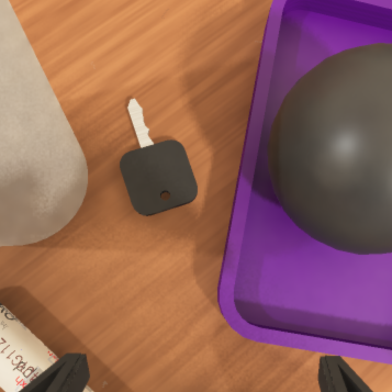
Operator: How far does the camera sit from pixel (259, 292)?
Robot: 14.8cm
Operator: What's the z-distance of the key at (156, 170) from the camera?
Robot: 15.8cm
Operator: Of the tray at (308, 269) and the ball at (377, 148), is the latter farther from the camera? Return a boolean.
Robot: False
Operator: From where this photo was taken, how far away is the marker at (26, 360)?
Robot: 13.0cm
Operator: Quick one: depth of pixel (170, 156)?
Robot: 15.9cm
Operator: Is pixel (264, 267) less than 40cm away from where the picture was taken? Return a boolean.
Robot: True
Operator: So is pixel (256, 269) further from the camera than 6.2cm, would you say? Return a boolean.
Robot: True
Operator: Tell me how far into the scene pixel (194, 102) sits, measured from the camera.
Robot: 16.8cm
